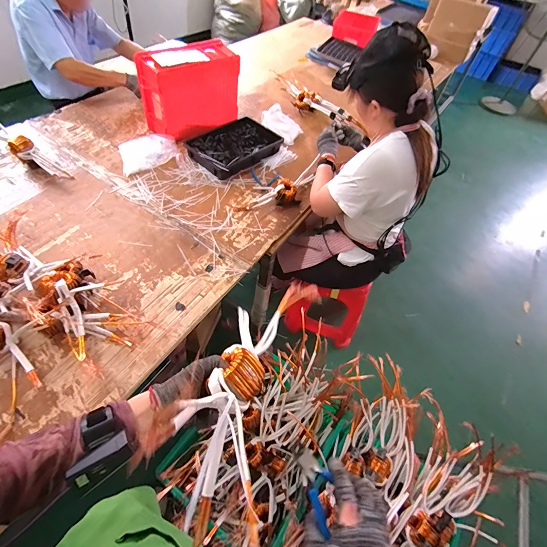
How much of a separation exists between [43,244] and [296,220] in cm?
82.6

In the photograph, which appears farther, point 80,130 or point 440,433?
point 80,130

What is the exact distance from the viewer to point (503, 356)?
1.634 metres

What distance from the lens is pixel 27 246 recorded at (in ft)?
3.035

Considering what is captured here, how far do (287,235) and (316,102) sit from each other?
2.866 feet

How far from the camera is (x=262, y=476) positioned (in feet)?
3.108

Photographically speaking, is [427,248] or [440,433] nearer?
[440,433]

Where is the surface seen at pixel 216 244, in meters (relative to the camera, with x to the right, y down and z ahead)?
(-0.188, -0.094, 1.011)

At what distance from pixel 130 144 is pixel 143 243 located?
0.547 meters

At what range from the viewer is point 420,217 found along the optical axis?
2.345m

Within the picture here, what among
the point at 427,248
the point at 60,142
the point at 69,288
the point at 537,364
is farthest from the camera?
the point at 427,248

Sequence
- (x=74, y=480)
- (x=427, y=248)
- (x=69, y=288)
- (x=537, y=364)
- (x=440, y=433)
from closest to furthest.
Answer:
(x=74, y=480), (x=69, y=288), (x=440, y=433), (x=537, y=364), (x=427, y=248)

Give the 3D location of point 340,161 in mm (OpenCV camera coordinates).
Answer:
(274, -461, 1261)

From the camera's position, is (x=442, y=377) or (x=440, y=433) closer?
(x=440, y=433)

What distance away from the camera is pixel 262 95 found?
5.502 feet

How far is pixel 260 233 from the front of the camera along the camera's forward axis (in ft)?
3.537

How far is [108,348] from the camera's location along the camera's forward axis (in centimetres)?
77.8

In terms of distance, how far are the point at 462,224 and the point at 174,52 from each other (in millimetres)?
2247

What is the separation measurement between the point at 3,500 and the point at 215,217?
894mm

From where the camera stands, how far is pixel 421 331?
1.868 meters

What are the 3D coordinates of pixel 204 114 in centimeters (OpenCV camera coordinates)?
(-29.8, -68.6, 131.8)

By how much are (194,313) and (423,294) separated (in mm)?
1604

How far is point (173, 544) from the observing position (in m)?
0.416
